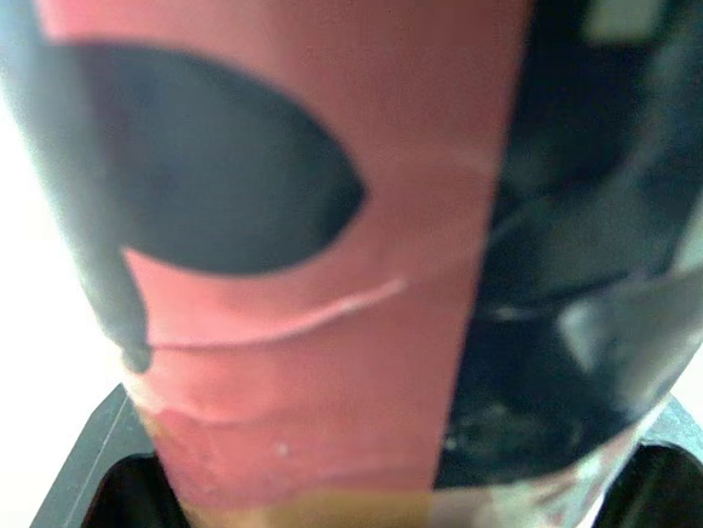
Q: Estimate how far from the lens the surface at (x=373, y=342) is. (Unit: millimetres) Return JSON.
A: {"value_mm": 47}
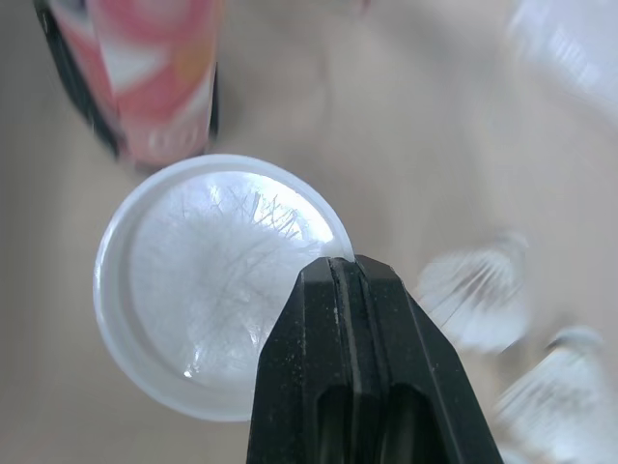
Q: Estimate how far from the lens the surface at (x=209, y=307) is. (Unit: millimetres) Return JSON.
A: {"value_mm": 104}
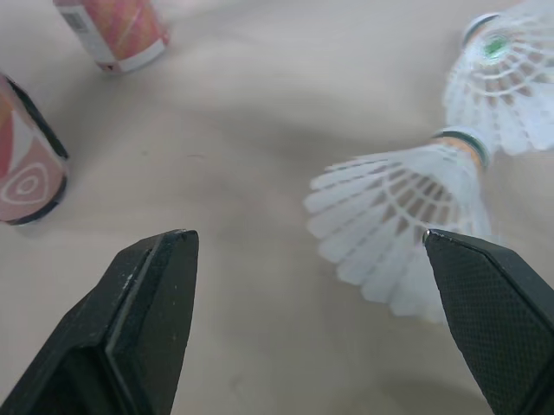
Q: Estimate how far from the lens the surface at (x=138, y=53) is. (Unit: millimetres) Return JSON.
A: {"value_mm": 264}
